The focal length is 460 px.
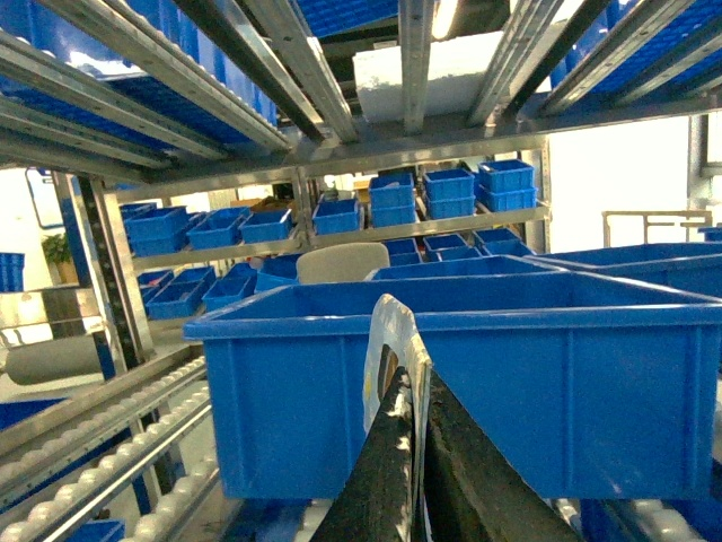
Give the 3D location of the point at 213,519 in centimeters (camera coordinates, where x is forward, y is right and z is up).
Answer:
(47.0, -16.8, -25.1)

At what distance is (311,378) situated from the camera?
1.362 ft

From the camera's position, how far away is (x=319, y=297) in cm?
76.4

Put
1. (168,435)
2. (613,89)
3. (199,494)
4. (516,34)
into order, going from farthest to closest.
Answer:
1. (613,89)
2. (168,435)
3. (516,34)
4. (199,494)

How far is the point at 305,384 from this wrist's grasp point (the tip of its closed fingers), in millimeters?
334

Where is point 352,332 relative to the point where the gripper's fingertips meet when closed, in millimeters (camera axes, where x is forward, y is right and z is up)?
(288, -27, -23)

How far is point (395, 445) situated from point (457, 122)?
1035 mm

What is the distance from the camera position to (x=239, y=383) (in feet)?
1.402

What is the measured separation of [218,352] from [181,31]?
418 millimetres

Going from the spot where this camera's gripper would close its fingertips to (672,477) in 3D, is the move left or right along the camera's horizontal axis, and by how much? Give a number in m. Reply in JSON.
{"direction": "right", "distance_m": 0.248}

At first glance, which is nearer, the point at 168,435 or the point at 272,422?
the point at 272,422

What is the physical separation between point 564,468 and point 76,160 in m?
0.969

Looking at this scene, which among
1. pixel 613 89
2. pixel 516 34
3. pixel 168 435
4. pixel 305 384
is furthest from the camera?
pixel 613 89

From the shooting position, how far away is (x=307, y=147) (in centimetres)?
106.9

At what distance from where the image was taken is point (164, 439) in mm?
729

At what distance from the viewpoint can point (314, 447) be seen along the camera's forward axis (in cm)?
42.6

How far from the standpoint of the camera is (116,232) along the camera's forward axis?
39.79 inches

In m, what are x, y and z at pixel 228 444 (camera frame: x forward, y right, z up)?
(0.435, -0.141, -0.159)

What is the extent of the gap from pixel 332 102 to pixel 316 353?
52.3cm

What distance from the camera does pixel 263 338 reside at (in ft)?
1.359

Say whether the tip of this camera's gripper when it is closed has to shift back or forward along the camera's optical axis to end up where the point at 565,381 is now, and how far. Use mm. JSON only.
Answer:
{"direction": "forward", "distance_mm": 285}

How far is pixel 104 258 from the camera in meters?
1.000

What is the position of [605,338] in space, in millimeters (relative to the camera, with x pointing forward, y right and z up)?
(377, 191, -49)

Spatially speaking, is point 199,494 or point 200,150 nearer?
point 199,494

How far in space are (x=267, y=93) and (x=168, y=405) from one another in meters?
0.698

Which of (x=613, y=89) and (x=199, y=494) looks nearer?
(x=199, y=494)

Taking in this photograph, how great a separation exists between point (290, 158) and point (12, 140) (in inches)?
20.68
